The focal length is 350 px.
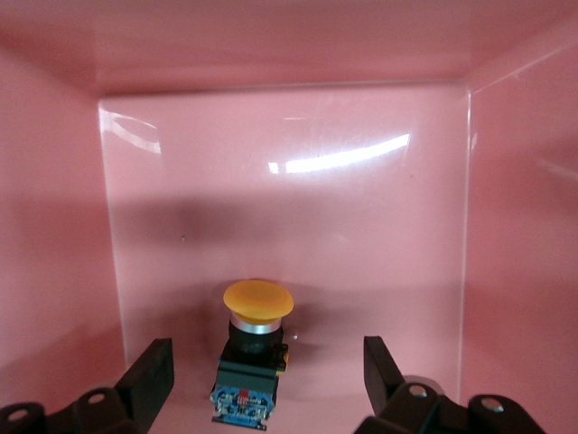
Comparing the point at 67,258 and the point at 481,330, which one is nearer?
the point at 67,258

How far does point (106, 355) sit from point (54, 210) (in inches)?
3.72

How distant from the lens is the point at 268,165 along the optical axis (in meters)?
0.205

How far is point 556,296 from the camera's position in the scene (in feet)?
0.478

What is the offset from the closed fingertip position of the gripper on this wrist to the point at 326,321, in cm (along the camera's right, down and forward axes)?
(3.3, 0.5, 5.6)

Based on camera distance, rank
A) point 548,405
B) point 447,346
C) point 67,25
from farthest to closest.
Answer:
point 447,346 > point 548,405 > point 67,25

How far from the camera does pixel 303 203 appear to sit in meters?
0.208

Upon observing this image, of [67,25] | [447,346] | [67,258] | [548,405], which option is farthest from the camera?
[447,346]

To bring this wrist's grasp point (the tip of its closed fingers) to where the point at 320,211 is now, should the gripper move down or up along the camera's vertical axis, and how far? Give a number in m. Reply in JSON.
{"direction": "up", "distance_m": 0.064}

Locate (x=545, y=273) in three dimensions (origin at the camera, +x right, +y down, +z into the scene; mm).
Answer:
(112, 24, 151)

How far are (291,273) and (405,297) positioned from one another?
72 mm

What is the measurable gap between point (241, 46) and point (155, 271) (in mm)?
141

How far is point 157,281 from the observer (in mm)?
216

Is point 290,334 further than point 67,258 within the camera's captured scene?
Yes

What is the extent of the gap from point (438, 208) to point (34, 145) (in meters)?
0.212

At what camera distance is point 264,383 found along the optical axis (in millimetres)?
195

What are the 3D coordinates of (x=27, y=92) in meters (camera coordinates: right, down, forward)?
(-0.116, -0.055, 0.152)

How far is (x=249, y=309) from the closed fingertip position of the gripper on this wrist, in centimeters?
2.8

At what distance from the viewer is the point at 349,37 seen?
139 millimetres

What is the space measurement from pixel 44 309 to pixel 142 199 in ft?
0.250

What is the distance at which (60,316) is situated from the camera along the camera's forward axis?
16.9 centimetres

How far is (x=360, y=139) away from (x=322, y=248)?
0.068 m

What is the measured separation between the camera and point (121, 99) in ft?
0.652

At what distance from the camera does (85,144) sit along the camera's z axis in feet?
0.626

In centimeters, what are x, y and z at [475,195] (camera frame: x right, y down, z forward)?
(10.7, -1.3, 20.2)

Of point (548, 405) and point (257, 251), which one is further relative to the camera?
point (257, 251)

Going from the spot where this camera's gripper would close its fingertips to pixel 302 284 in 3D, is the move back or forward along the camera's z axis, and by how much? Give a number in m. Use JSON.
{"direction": "forward", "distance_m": 0.052}
